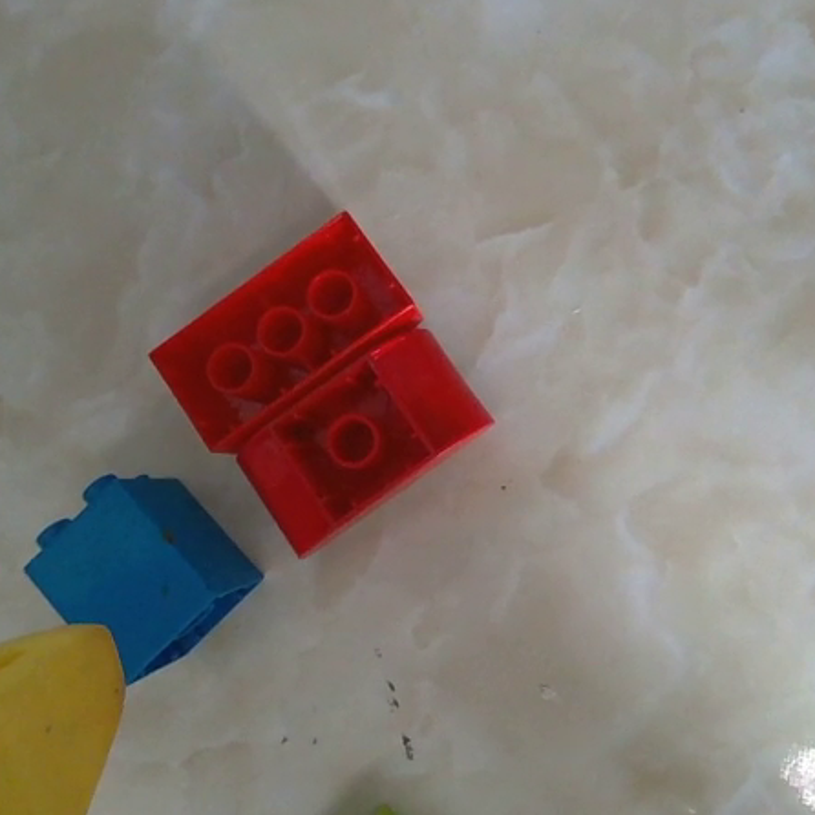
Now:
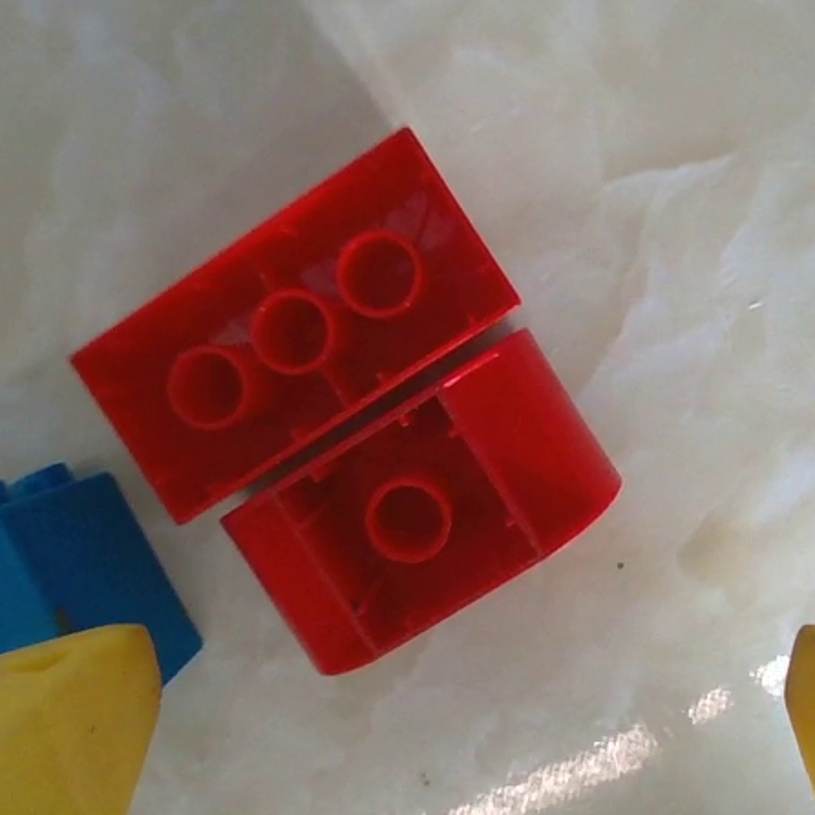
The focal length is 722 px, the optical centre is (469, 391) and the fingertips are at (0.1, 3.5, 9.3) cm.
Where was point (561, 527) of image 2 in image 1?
[448, 440]
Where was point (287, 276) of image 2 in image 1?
[278, 300]
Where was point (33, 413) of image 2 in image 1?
[118, 407]
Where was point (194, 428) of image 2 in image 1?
[223, 392]
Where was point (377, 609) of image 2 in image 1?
[335, 500]
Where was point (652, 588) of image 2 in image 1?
[527, 503]
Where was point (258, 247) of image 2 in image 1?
[260, 283]
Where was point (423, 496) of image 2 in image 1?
[362, 425]
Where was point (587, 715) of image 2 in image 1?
[488, 596]
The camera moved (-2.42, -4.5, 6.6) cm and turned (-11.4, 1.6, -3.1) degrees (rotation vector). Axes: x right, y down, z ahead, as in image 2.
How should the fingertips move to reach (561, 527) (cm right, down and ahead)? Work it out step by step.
In image 1: (448, 440)
Lens distortion: small
Without the rotation = (448, 440) rotated by (11.4, -1.6, 3.1) degrees = (429, 294)
Disparity in y = 294 − 527 = -233 px
Pixels from centre = 294 − 391 = -97 px
Depth = (focal length × move down − pixels from centre × move ahead) / disparity = (722 × (-4.5) − (-97) × 6.6) / (-233) = (-3249 − (-640.2)) / (-233) = -2608.8 / (-233) = 11.2 cm
Right of the camera = (x − centre x) × depth / focal length = (561 − 469) × 11.2 / 722 = 1.4 cm
Down from the camera = (y − centre y) × depth / focal length = (527 − 391) × 11.2 / 722 = 2.1 cm
From the fingertips = (right, down, depth) − fingertips = (1.4, 2.1, 11.2) − (0.1, 3.5, 9.3) = (1.3, -1.4, 1.9) cm
Between the fingers? no
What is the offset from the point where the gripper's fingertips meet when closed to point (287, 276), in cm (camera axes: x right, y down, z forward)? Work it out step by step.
In image 1: (278, 300)
Lens distortion: small
Without the rotation = (278, 300) rotated by (11.4, -1.6, 3.1) degrees = (256, 135)
Disparity in y = 135 − 276 = -141 px
Pixels from centre = 135 − 391 = -256 px
Depth = (focal length × move down − pixels from centre × move ahead) / disparity = (722 × (-4.5) − (-256) × 6.6) / (-141) = (-3249 − (-1689.6)) / (-141) = -1559.4 / (-141) = 11.1 cm
Right of the camera = (x − centre x) × depth / focal length = (287 − 469) × 11.1 / 722 = -2.8 cm
Down from the camera = (y − centre y) × depth / focal length = (276 − 391) × 11.1 / 722 = -1.8 cm
From the fingertips = (right, down, depth) − fingertips = (-2.8, -1.8, 11.1) − (0.1, 3.5, 9.3) = (-2.9, -5.3, 1.8) cm
Between the fingers? no
